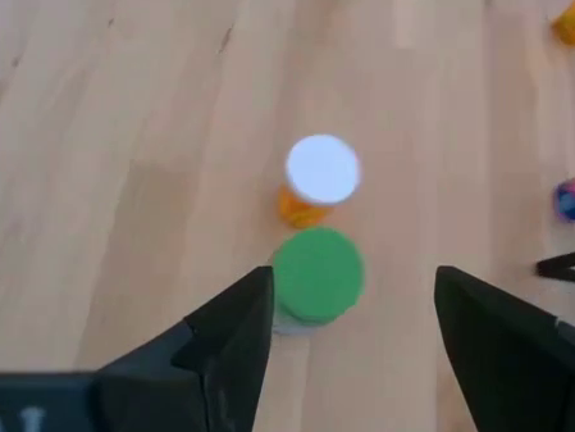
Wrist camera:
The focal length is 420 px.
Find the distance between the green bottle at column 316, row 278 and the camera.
around 19.1 centimetres

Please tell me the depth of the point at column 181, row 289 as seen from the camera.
around 27.0 centimetres

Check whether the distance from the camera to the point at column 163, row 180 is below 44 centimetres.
yes

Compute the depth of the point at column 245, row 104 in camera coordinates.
around 32.6 centimetres

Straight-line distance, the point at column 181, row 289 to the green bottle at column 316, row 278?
around 11.5 centimetres

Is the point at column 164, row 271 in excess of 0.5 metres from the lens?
no

